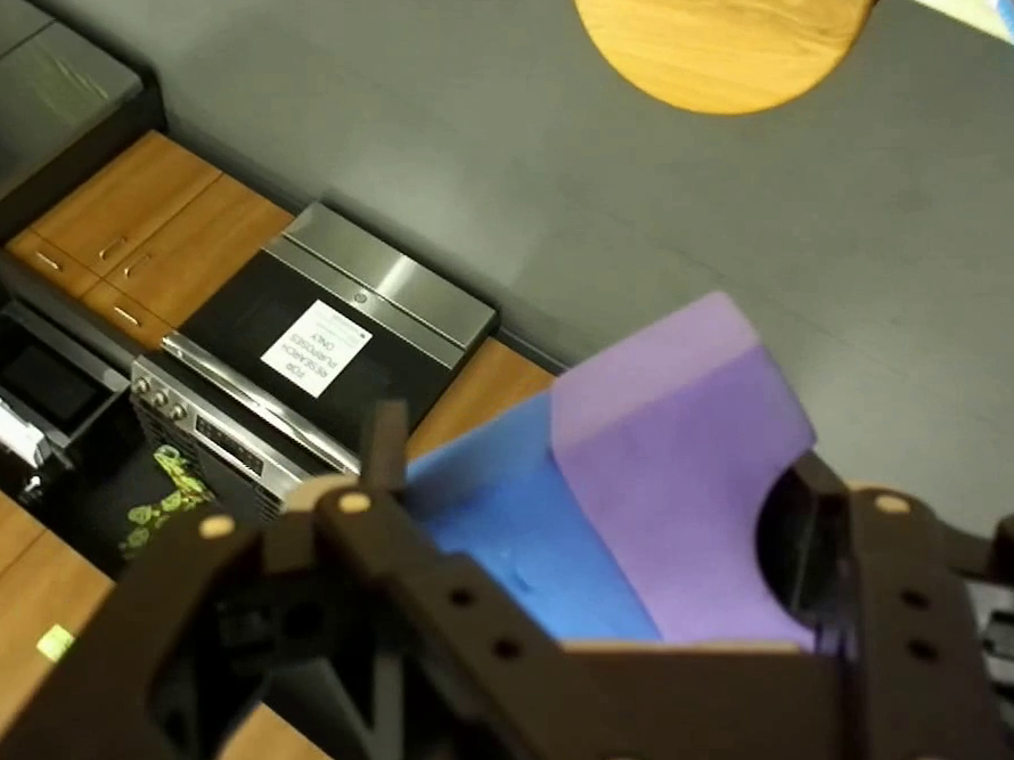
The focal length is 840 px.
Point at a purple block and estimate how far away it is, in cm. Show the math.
Pixel: (683, 428)
Endpoints: (612, 553), (814, 436)
Size in the image = sqrt((814 - 612)**2 + (553 - 436)**2) = 233 px
True size ~ 3.7 cm
Distance from the camera = focal length * true size / size in the image = 840 * 3.7 / 233 = 13.3 cm
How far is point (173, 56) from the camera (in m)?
2.68
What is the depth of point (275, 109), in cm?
255.4
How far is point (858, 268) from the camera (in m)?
1.71
